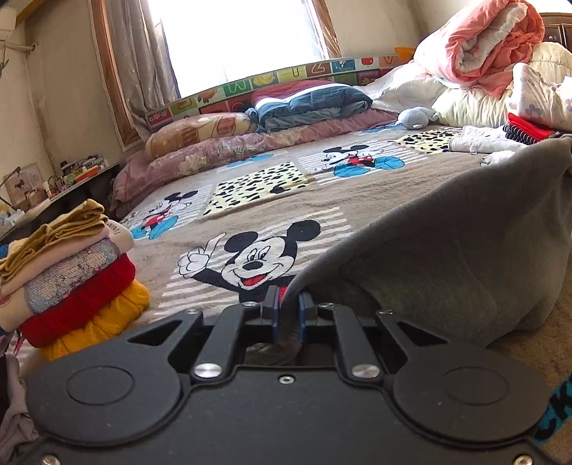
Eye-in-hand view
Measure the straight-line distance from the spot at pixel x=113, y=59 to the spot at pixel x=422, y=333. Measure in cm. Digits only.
196.7
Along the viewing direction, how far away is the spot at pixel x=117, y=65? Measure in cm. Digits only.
118.9
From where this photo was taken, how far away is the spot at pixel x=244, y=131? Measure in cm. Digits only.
120.1
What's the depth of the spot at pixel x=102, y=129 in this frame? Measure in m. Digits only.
1.416
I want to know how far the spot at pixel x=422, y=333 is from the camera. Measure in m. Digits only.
0.077
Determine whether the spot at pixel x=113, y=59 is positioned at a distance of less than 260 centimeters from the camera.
Yes
